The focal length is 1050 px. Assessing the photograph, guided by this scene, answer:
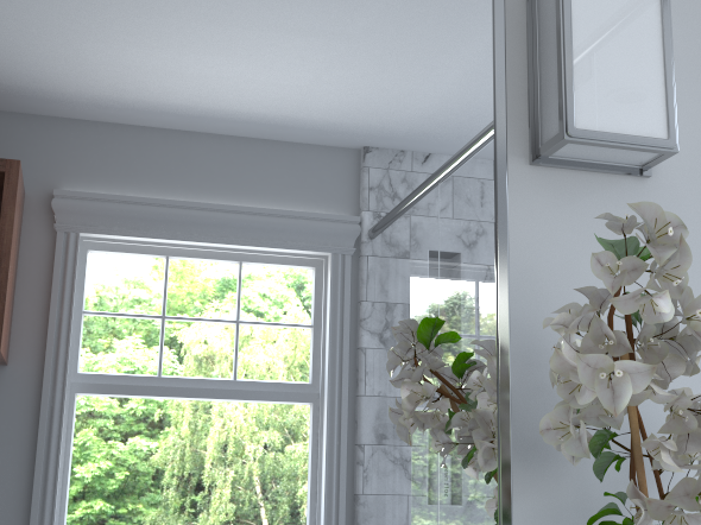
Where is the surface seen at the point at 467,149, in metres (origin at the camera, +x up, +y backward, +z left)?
(0.14, -1.33, -0.15)

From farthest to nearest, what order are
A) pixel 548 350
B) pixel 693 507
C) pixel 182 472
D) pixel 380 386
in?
pixel 548 350, pixel 380 386, pixel 182 472, pixel 693 507

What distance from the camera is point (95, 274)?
3.87 feet

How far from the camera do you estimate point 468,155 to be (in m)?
1.33

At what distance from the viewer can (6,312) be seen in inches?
45.2

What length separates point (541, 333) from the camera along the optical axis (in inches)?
52.3

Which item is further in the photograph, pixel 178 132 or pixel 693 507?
pixel 178 132

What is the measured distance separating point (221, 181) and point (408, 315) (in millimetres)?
272

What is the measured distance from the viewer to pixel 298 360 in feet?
3.99

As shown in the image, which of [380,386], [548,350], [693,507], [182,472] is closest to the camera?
[693,507]

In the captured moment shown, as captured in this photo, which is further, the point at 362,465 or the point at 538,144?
the point at 538,144

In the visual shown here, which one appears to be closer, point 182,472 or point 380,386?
point 182,472

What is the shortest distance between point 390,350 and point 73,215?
395 mm

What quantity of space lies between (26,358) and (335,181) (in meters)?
0.41

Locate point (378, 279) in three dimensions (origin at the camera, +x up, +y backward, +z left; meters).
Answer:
(-0.02, -1.26, -0.03)

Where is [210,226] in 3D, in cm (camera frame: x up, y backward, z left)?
(4, -122, 16)

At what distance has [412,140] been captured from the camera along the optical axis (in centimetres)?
131

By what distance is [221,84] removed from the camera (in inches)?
49.7

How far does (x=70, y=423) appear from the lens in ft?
3.74

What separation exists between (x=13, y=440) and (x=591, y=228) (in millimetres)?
754

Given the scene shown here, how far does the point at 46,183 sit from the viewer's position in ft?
3.89

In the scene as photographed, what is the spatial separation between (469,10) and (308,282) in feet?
1.41

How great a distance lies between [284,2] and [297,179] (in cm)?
23
